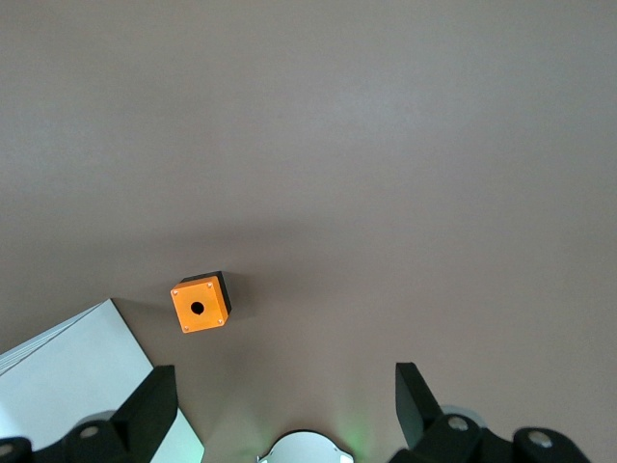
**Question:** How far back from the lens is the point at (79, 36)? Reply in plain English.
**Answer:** I'd say 0.586 meters.

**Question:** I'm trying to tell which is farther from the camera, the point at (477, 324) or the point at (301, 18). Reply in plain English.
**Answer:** The point at (477, 324) is the more distant one.

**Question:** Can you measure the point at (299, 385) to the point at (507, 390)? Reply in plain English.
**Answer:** Roughly 0.396 meters in a straight line.

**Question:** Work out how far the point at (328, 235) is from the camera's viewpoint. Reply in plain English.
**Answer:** It's about 0.647 meters away.

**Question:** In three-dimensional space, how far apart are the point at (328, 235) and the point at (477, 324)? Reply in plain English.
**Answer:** I'd say 0.320 meters.

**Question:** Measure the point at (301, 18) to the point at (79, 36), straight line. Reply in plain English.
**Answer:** They're about 0.353 meters apart.

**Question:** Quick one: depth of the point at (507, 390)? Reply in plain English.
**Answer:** About 0.704 meters from the camera.

